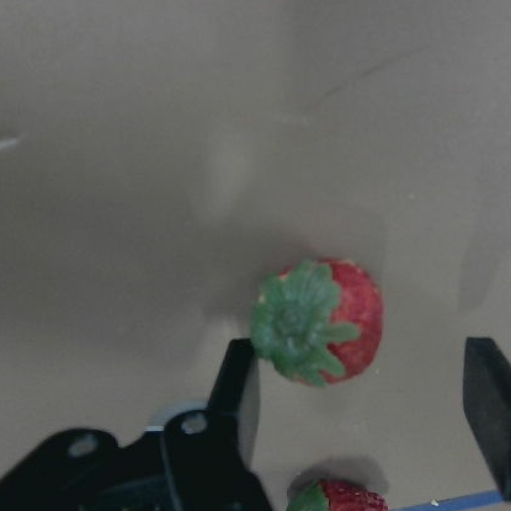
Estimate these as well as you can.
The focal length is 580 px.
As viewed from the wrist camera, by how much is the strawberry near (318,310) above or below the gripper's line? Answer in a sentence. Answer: The strawberry near (318,310) is 0.028 m up.
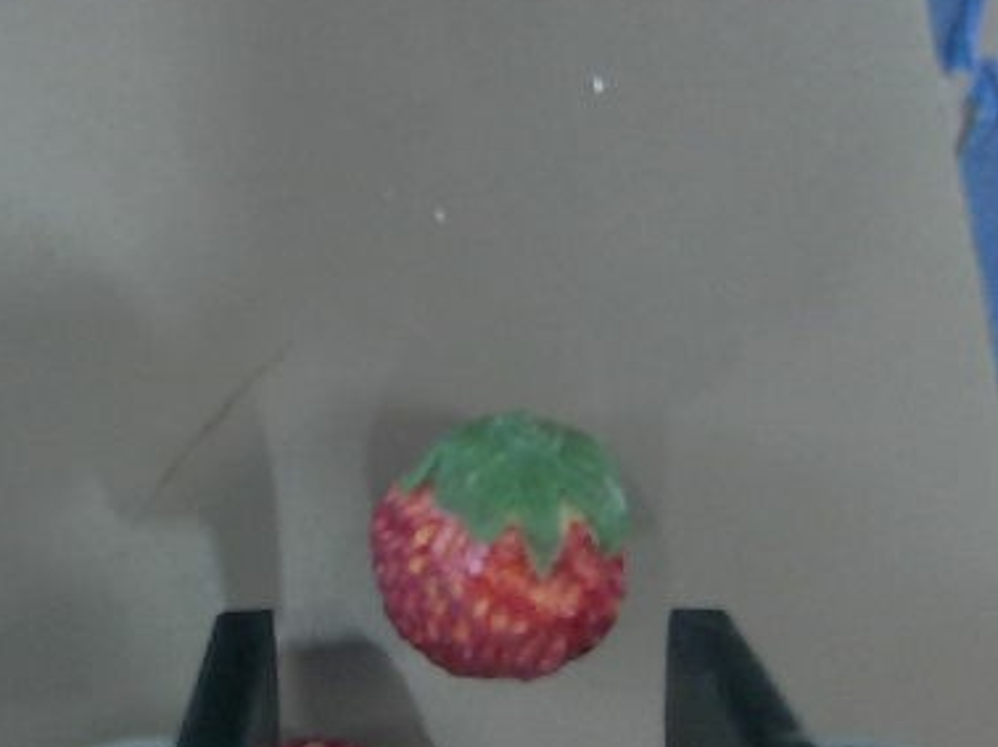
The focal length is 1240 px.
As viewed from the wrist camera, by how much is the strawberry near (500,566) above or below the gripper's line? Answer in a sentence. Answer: The strawberry near (500,566) is 0.021 m up.
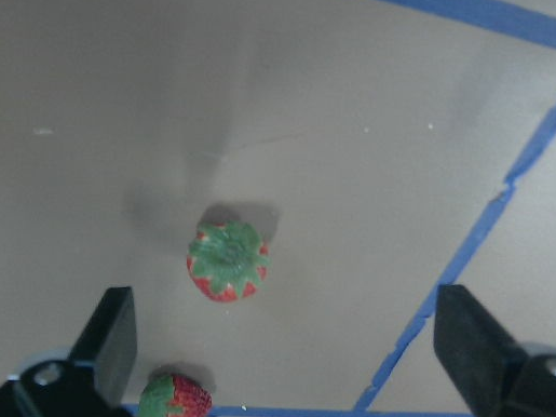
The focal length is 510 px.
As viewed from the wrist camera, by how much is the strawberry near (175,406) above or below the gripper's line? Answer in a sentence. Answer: The strawberry near (175,406) is 0.086 m down.
